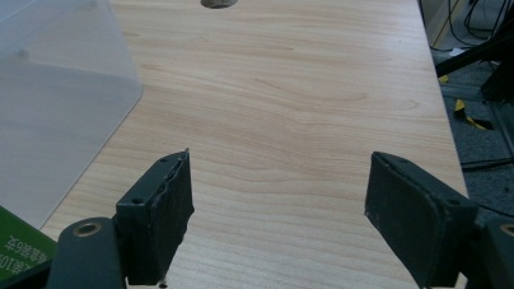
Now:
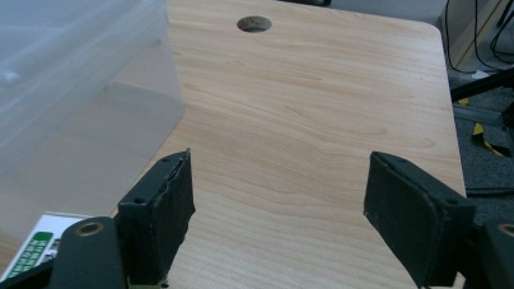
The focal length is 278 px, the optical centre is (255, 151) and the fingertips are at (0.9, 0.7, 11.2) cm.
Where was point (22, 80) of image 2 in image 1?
out of view
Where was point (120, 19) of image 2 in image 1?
out of view
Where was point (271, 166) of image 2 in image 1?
[241, 141]
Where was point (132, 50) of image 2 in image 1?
[57, 10]
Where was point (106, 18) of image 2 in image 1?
out of view
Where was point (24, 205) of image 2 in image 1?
out of view
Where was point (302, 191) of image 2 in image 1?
[276, 166]
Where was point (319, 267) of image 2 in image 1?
[300, 248]
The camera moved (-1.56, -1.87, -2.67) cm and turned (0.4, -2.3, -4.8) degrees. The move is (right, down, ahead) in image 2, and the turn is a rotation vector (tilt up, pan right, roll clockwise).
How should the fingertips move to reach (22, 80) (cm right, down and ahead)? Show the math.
Match in image 1: out of view, so can't triangulate
Depth by eye ≈ 12.2 cm
Right of the camera ≈ -10.4 cm
Down from the camera ≈ -3.1 cm
From the fingertips = (right, down, depth) - fingertips = (-10.4, -3.1, 12.2) - (0.9, 0.7, 11.2) = (-11.3, -3.8, 1.0) cm
If I closed now, would that point be between the fingertips? no
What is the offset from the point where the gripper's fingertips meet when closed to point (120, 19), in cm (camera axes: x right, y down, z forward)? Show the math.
Match in image 1: out of view, so can't triangulate
Depth by eye ≈ 16.6 cm
Right of the camera ≈ -8.2 cm
Down from the camera ≈ -8.0 cm
From the fingertips = (right, down, depth) - fingertips = (-8.2, -8.0, 16.6) - (0.9, 0.7, 11.2) = (-9.1, -8.7, 5.4) cm
If I closed now, would that point be between the fingertips? no
